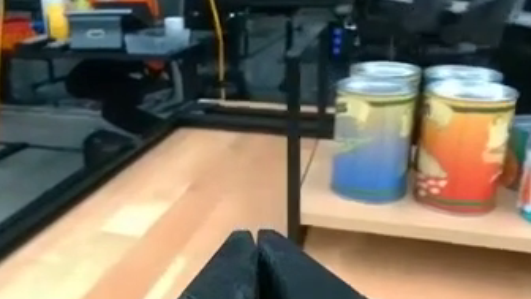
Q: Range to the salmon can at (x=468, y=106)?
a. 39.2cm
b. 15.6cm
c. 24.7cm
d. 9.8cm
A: a
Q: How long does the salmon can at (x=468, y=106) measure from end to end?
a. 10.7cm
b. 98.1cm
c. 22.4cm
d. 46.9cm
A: a
